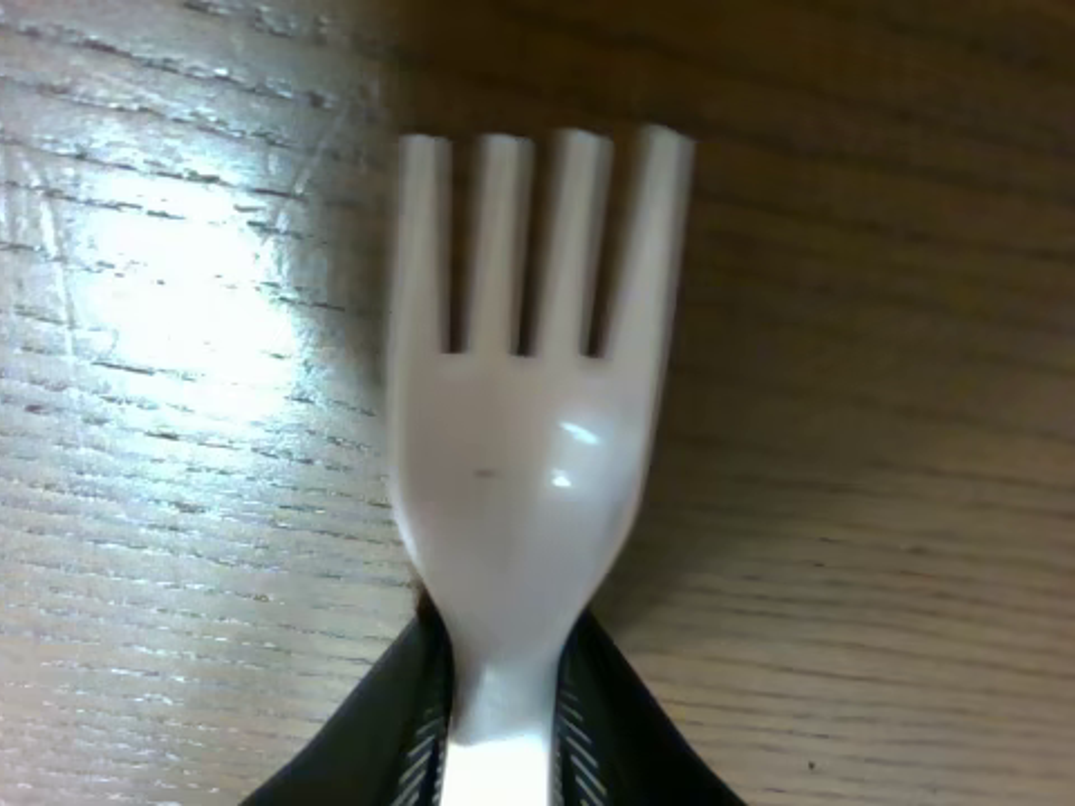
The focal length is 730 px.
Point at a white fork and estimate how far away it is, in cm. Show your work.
Position in the image: (518, 428)
Opposite edges: (390, 456), (643, 472)
Size in pixels = sqrt((643 - 390)^2 + (472 - 456)^2) = 254 px
True size ≈ 2.7 cm
Depth = focal length * true size / size in pixels = 730 * 2.7 / 254 = 7.8 cm
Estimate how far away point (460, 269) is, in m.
0.066
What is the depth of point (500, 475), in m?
0.077
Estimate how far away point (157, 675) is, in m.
0.100
